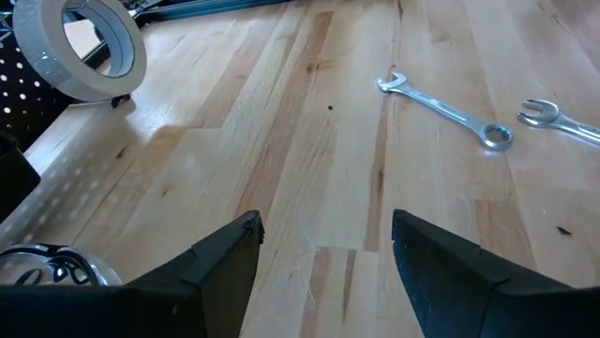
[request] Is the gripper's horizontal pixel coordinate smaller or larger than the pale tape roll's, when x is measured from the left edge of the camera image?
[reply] Larger
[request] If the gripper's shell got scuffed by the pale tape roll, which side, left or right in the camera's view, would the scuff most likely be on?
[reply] Left
